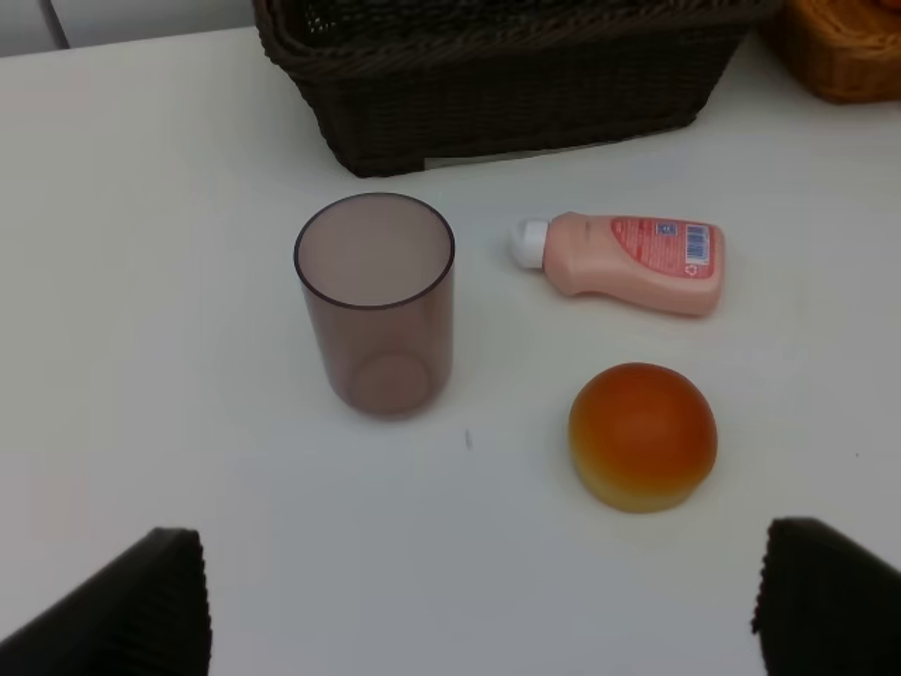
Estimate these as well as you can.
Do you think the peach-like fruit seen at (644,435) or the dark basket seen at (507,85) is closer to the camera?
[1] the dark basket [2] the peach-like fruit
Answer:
2
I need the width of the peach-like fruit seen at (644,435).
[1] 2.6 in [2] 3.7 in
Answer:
1
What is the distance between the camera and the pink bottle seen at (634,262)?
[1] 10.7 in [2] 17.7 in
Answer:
2
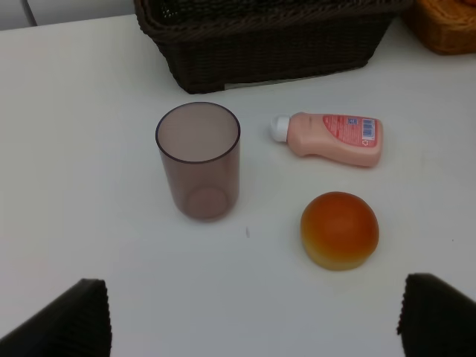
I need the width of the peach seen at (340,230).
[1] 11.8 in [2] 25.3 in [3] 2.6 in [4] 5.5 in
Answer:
3
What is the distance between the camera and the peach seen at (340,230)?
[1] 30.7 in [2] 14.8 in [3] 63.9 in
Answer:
2
